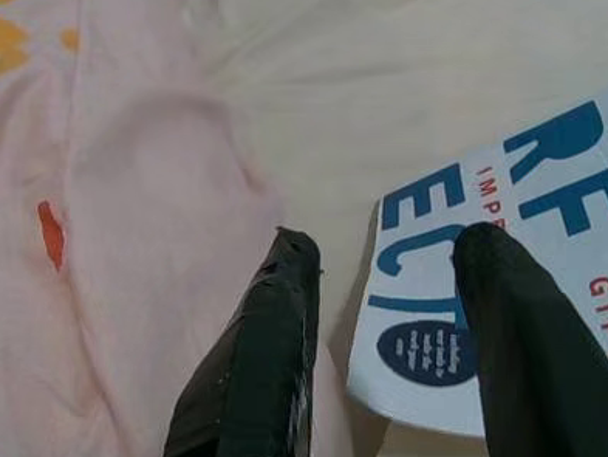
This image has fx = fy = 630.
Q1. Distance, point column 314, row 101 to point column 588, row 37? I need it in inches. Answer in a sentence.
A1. The direct distance between point column 314, row 101 and point column 588, row 37 works out to 6in.

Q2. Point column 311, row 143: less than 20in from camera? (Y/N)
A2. Y

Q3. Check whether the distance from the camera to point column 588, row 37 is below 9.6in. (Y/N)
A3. N

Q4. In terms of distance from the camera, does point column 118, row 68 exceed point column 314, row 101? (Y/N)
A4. N

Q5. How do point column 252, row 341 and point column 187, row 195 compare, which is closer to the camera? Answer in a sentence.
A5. Between point column 187, row 195 and point column 252, row 341, the nearer to the camera turns out to be point column 252, row 341.

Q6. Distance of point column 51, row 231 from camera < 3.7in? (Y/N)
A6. N

